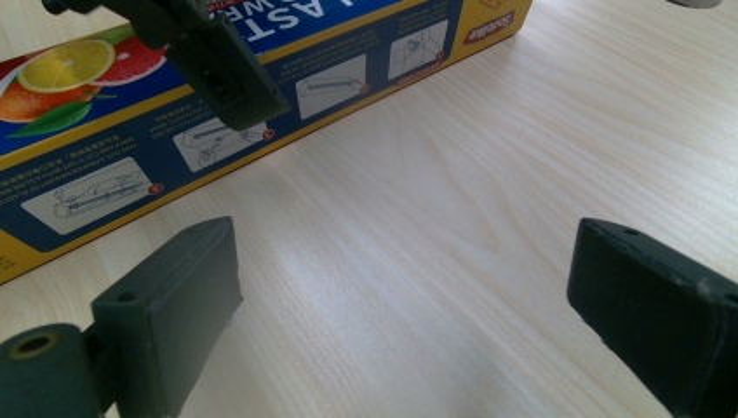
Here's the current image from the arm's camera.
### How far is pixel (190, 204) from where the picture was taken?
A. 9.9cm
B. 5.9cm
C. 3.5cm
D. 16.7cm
D

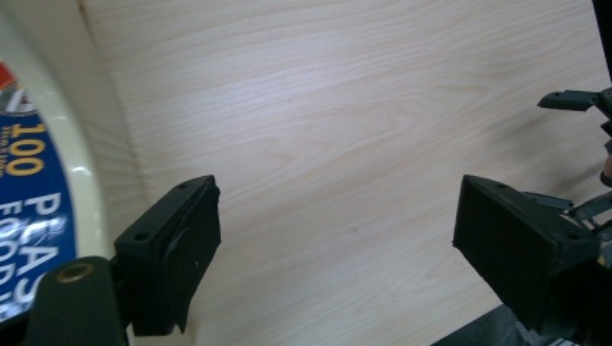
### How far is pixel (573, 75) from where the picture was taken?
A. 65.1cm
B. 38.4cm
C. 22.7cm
B

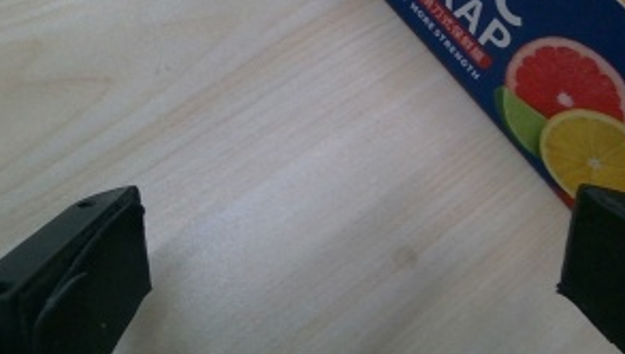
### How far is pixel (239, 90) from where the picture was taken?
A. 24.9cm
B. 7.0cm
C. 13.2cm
C

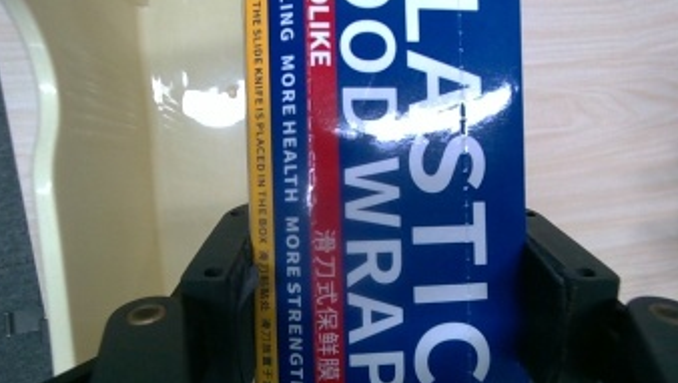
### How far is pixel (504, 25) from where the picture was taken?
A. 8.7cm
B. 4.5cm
A

